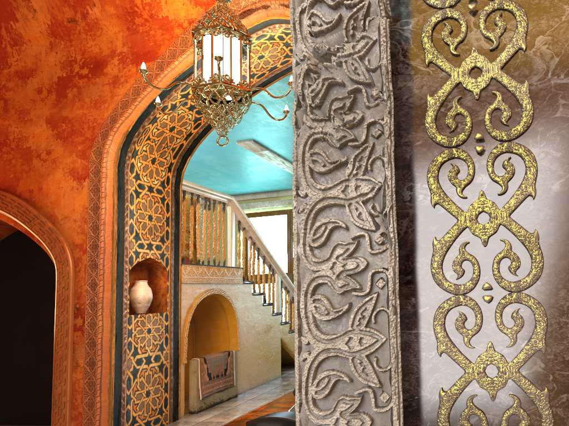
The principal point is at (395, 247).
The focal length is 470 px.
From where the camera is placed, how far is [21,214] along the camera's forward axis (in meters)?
5.31

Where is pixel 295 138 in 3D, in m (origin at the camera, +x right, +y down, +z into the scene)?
(-0.24, -0.25, 1.10)

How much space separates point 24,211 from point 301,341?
5.87 metres

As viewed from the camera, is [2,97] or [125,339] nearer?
[125,339]

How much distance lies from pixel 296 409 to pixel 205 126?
5.86 meters

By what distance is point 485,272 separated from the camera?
1.07 m

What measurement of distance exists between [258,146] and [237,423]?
8.25 meters

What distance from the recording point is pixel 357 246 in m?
1.04

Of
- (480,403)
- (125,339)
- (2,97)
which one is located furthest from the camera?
(2,97)

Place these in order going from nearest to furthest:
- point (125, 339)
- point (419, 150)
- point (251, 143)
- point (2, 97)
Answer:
point (419, 150)
point (125, 339)
point (2, 97)
point (251, 143)

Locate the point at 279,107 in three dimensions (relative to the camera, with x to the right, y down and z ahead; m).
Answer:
(-1.92, -2.19, 7.45)

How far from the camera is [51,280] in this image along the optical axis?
6169mm

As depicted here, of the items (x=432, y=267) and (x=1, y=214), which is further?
(x=1, y=214)

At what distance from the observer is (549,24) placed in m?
1.09

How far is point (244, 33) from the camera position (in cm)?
384

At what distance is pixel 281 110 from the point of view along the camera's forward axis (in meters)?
7.57

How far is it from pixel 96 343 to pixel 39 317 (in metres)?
2.01

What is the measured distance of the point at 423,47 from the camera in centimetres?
114

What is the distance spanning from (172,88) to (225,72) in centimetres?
196

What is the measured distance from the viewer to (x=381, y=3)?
3.55 ft

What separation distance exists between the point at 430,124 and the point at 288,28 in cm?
470

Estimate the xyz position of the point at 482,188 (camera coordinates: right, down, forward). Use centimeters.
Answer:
(19, -13, 109)
